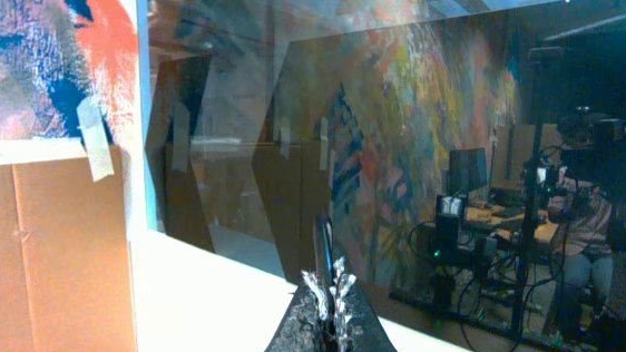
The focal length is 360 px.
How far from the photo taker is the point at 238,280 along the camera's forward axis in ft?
2.37

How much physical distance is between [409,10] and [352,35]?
9.3 cm

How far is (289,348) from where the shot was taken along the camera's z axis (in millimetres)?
60

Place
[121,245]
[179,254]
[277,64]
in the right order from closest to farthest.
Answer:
1. [277,64]
2. [179,254]
3. [121,245]

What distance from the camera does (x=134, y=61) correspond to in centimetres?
95.0

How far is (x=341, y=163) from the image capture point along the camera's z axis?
1.955ft

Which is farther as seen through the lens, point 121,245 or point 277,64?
point 121,245

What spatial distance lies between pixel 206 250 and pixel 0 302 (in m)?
0.42

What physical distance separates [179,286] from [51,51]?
0.60 m

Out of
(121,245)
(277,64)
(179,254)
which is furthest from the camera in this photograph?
(121,245)

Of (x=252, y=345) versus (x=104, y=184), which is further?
(x=104, y=184)

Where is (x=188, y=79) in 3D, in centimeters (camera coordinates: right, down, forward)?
(-28.3, -22.0, 83.5)

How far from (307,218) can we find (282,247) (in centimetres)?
8.9

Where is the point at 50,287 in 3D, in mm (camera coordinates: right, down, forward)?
(-600, 256, 832)

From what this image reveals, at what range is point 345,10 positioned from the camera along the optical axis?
1.886ft

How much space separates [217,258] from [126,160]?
38.6cm

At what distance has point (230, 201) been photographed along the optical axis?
0.77 metres

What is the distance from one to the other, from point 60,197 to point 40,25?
0.38 metres

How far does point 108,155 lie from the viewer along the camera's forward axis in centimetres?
91.2

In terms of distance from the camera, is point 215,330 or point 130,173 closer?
point 215,330

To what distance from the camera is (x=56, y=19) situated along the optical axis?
0.81 metres

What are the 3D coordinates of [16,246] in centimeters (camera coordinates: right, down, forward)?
(-63.1, 15.1, 77.6)

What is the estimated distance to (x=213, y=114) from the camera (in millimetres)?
784
